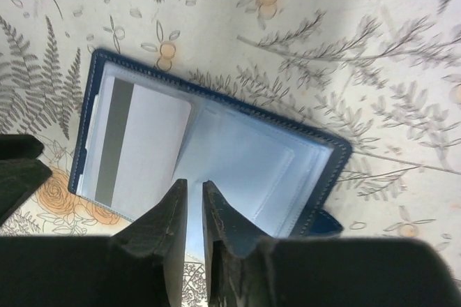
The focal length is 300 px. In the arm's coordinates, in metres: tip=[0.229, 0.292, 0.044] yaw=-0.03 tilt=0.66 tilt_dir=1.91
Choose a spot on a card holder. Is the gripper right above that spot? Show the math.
Card holder: at (200, 137)
Going straight down, the gripper lands at: (208, 169)
Offset right in the image ~ -0.005 m
Offset up in the image ~ 0.019 m
Image right, in the arm's axes = (cos(yaw), sin(yaw)) = (cos(-0.03), sin(-0.03)) = (1.000, -0.030)
Image up, in the arm's axes = (-sin(yaw), cos(yaw)) = (0.030, 1.000)
Move = offset right * image right + offset up * image up = -0.005 * (1.000, -0.030) + 0.019 * (0.030, 1.000) = (-0.004, 0.019) m
Target = tip + move = (0.229, 0.292) + (-0.004, 0.019) = (0.225, 0.311) m
Distance to move = sqrt((-0.004)**2 + 0.019**2) = 0.019 m
Lined up (within 0.02 m)? 0.019 < 0.02, so yes
